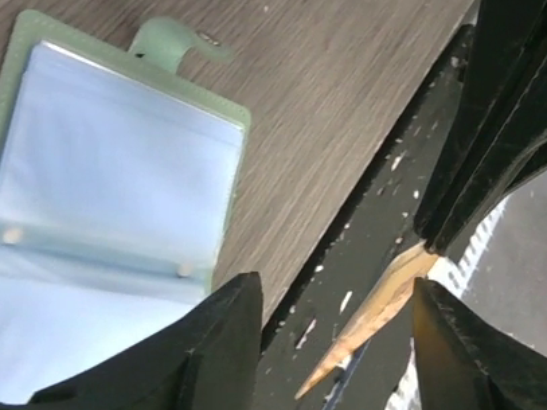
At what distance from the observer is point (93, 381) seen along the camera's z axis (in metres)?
0.080

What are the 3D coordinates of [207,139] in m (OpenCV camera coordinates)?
(-0.027, -0.029, 0.257)

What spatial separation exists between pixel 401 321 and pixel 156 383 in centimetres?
30.4

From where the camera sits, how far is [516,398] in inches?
2.51

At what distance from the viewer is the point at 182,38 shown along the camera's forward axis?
0.842ft

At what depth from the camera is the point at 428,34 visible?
375 millimetres

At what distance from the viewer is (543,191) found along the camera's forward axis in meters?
0.486

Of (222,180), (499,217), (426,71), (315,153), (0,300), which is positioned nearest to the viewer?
(0,300)

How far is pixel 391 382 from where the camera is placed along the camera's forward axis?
0.359 m

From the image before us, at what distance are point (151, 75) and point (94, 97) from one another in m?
0.027

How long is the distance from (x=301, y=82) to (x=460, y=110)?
168 millimetres

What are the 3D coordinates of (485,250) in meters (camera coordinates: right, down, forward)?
(0.162, 0.035, 0.425)

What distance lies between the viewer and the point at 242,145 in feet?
0.894

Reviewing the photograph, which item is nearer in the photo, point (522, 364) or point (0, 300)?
point (522, 364)

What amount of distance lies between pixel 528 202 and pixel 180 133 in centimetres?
33.5

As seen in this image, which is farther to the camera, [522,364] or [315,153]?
[315,153]

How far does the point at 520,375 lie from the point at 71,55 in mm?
199

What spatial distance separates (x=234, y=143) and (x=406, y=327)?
0.178 metres

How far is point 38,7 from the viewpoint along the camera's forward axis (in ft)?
0.730

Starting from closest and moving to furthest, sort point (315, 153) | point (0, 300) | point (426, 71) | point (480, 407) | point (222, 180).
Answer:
point (480, 407)
point (0, 300)
point (222, 180)
point (315, 153)
point (426, 71)

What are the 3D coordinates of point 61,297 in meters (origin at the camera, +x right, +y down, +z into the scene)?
(-0.077, 0.034, 0.225)

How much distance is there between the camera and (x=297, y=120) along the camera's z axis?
30.5 cm

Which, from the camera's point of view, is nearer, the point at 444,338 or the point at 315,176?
the point at 444,338
